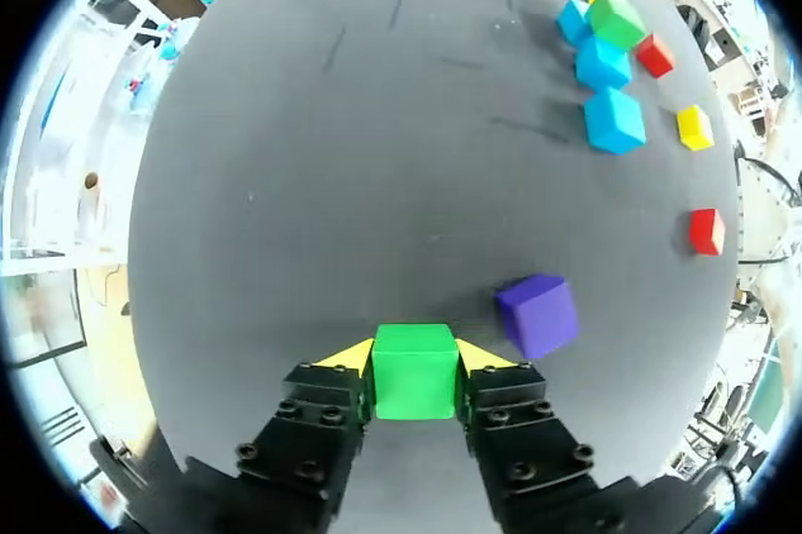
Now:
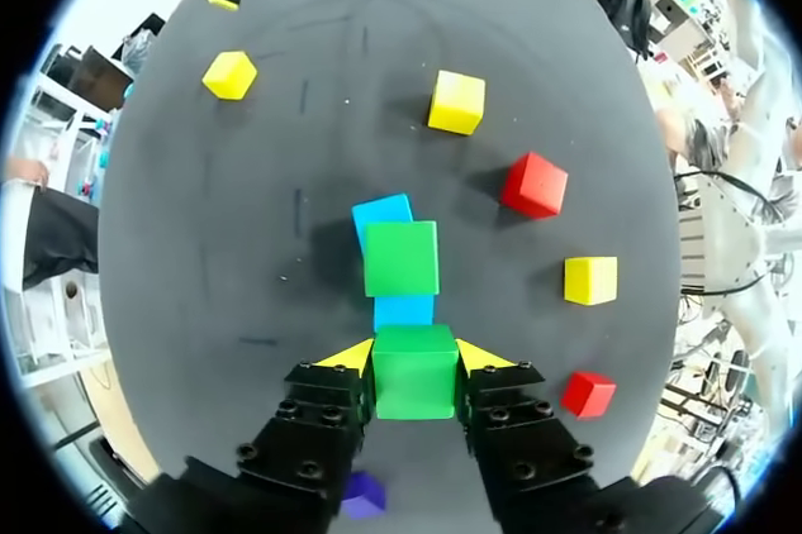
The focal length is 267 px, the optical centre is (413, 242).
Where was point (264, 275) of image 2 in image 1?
[475, 22]
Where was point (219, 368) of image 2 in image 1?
[375, 89]
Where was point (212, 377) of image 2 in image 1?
[352, 102]
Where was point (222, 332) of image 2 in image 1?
[403, 52]
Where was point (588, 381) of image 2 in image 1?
[708, 210]
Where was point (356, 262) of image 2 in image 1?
[557, 41]
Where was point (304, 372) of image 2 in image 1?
on the gripper
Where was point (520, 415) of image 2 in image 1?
on the gripper
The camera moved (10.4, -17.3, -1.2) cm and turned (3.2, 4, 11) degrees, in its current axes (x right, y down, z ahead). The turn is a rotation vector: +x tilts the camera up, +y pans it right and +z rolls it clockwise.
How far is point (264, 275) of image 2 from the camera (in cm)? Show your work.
In image 1: (475, 22)
Lens distortion: too large to triangulate
Depth by eye ≈ 15.8 cm
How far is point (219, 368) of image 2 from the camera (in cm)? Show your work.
In image 1: (375, 89)
Lens distortion: too large to triangulate
Depth by eye ≈ 14.9 cm
